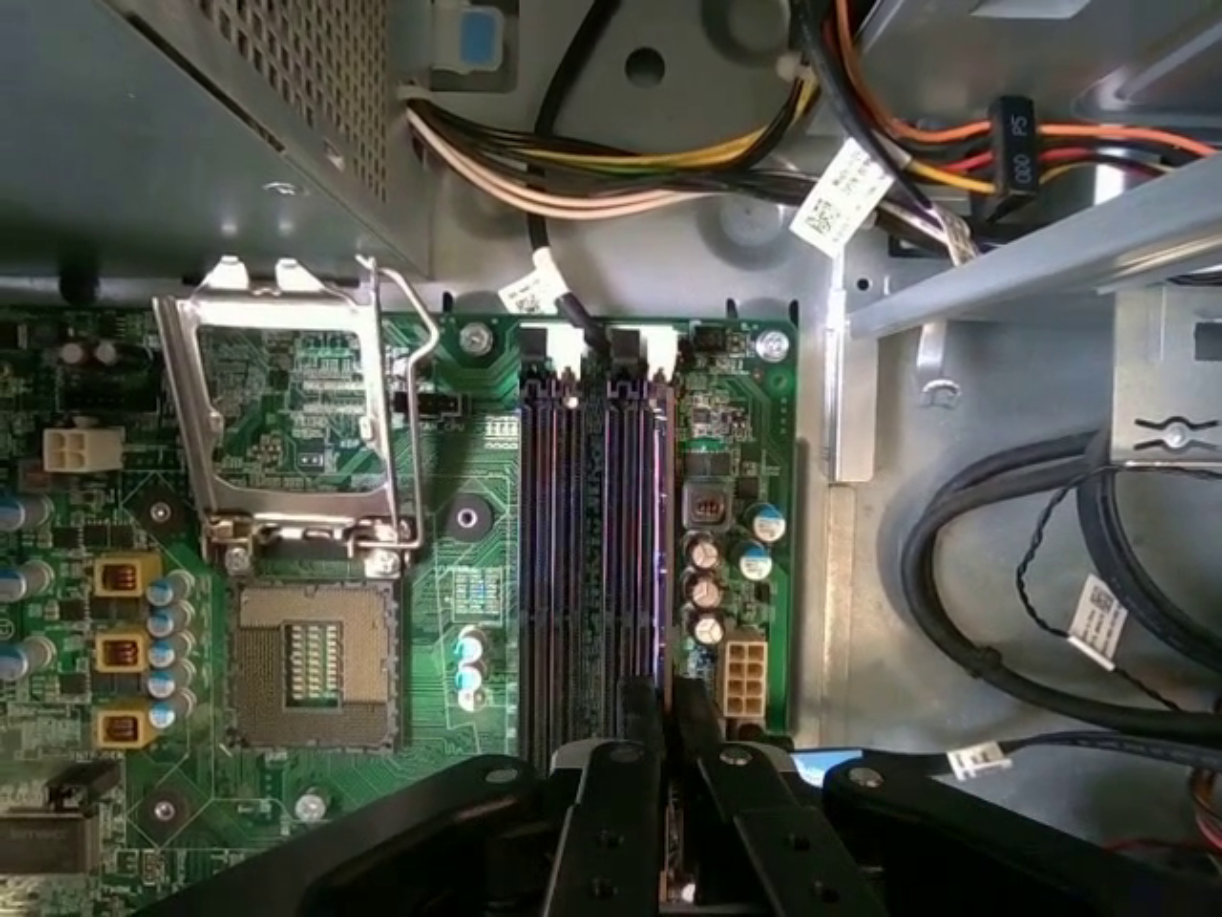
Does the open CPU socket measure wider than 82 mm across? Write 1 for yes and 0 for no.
0
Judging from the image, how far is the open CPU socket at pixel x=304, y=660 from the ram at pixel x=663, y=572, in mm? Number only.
91
